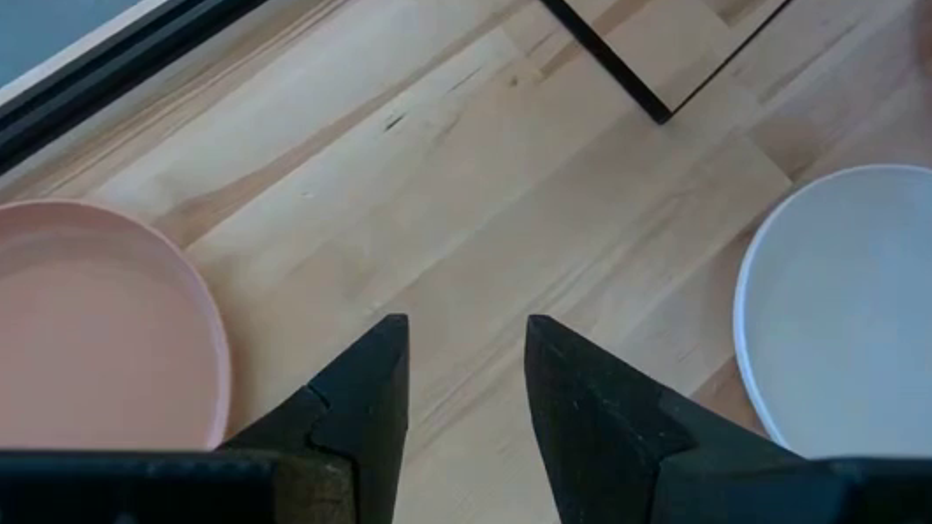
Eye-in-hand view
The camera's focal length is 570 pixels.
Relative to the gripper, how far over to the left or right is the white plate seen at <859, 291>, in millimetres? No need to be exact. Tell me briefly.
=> Estimate: 226 mm to the right.
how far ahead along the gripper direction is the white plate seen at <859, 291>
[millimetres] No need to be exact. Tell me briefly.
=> 182 mm more.
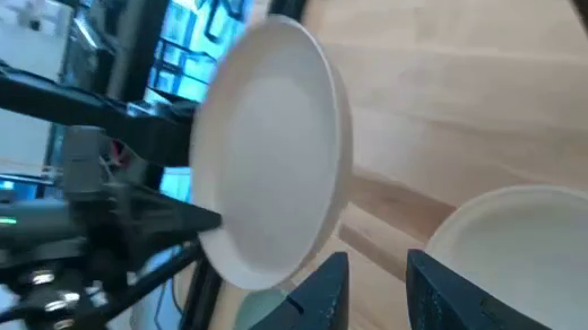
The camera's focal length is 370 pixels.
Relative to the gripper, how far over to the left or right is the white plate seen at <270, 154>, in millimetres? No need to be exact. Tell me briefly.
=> Estimate: 64 mm to the left.
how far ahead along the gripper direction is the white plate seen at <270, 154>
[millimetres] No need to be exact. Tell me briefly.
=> 183 mm more.
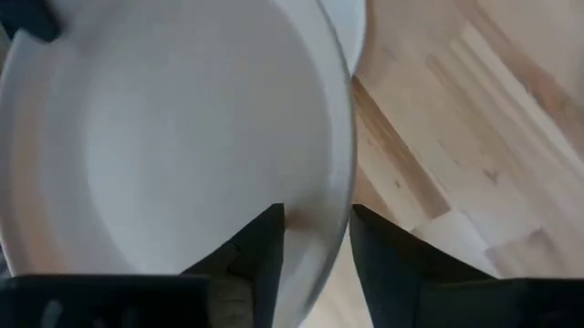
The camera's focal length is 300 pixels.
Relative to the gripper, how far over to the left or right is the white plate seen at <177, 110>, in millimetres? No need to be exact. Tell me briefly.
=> Estimate: 65 mm to the left.
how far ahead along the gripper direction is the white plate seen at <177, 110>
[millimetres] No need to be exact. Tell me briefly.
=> 43 mm more.
